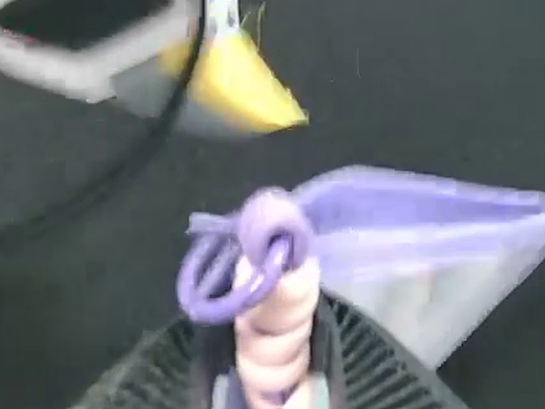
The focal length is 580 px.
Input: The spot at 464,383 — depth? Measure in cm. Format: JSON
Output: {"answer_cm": 30.3}
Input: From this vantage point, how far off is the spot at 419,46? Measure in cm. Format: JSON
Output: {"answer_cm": 34.8}
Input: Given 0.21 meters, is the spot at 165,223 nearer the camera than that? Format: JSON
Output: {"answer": false}
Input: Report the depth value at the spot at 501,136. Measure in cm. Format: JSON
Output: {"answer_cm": 34.1}
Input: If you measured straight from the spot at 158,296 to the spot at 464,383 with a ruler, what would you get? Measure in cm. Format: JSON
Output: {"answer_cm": 16.6}
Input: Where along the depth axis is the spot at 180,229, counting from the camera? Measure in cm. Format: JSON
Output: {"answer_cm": 30.5}
